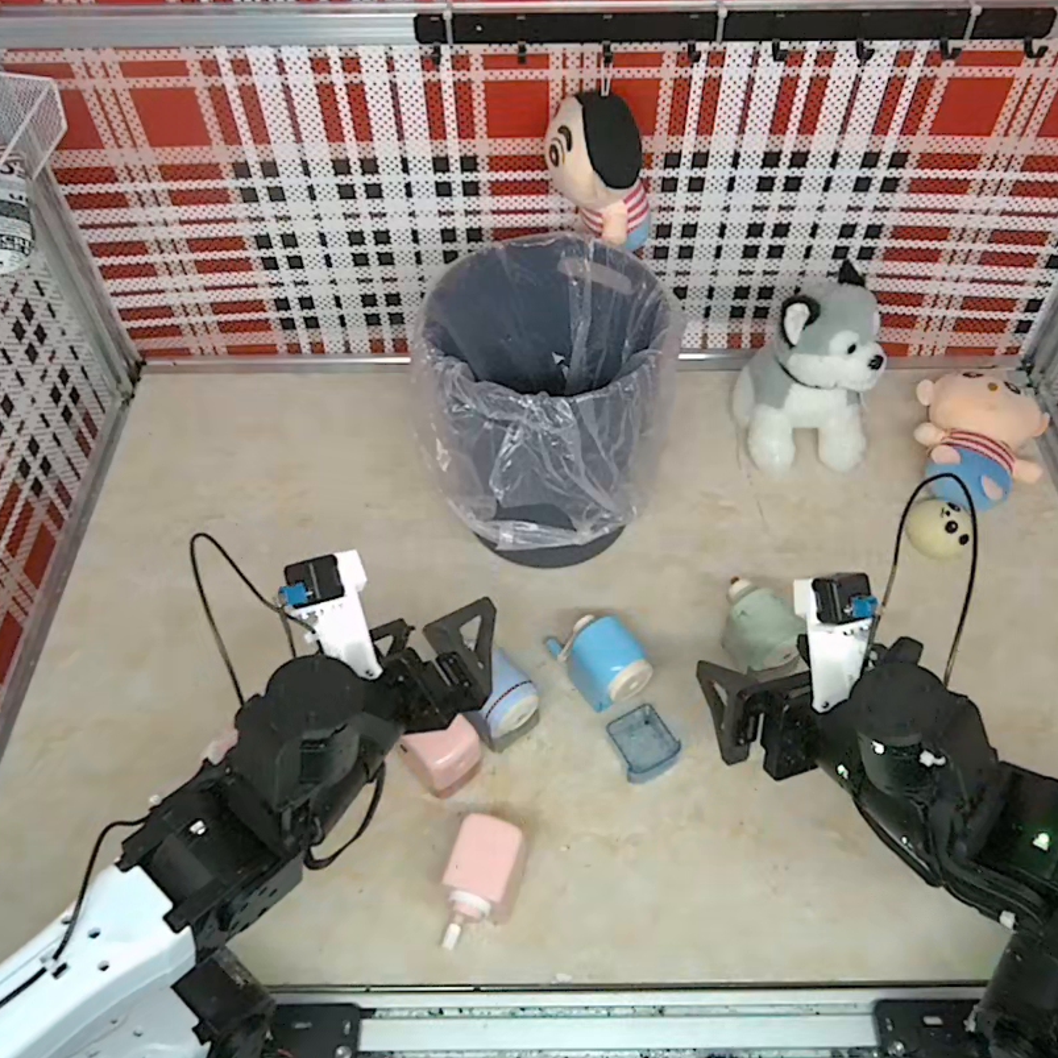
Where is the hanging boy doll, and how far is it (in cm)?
(610, 194), 94.6 cm
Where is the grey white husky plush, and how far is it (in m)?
(814, 378), 1.026 m
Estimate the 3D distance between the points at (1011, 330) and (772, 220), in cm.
36.4
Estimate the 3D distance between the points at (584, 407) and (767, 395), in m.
0.344
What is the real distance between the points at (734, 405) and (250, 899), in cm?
79.6
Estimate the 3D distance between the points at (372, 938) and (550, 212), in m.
0.772
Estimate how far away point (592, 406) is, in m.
0.820
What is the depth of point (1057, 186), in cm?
108.6
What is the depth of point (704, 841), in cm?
86.5
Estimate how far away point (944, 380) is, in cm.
112.1
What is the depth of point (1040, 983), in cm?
65.8
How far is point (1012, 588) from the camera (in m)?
1.029
